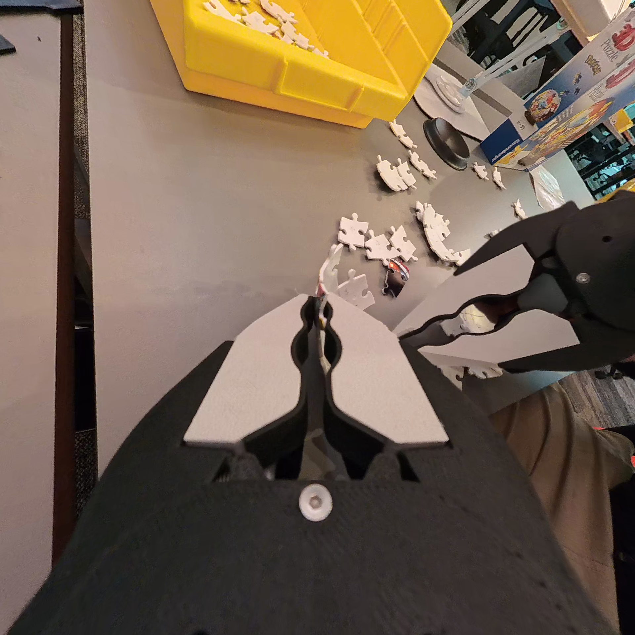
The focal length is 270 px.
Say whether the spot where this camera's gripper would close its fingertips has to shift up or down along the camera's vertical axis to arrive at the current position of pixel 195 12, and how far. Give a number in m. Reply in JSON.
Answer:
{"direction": "up", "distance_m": 0.159}

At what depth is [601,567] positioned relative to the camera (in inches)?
9.45

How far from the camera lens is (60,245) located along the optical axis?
0.137m

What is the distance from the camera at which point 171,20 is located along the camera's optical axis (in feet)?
0.573

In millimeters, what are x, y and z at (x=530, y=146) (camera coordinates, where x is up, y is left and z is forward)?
(295, -368, 459)

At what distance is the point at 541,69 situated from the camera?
2685mm

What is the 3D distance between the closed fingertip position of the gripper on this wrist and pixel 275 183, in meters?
0.118

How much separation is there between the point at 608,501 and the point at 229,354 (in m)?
0.421

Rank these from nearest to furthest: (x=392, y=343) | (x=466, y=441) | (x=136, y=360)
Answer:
(x=466, y=441), (x=392, y=343), (x=136, y=360)

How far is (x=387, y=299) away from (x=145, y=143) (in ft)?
0.649

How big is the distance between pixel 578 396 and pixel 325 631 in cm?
262.2

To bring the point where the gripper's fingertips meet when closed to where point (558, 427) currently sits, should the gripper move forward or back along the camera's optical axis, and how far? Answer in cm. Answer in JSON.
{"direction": "forward", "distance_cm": 19.3}

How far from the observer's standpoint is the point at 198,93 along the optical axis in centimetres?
20.0

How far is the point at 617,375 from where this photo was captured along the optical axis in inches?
86.74

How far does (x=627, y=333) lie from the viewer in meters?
0.137

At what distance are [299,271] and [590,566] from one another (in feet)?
1.220

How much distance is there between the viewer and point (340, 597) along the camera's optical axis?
0.039 m

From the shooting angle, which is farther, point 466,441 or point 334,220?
point 334,220

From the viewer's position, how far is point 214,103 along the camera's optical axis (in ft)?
0.668

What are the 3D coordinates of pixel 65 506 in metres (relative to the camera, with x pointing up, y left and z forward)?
(-0.077, 0.102, 0.108)

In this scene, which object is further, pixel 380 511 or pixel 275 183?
pixel 275 183

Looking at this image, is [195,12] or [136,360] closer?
[136,360]

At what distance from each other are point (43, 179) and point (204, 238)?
3.29 inches

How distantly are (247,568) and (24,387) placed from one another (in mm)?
133

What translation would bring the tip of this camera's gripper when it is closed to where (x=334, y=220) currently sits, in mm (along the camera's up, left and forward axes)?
(72, -14, 81)

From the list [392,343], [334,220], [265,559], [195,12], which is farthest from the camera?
[334,220]

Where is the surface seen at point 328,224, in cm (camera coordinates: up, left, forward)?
(7.6, -0.9, 21.8)
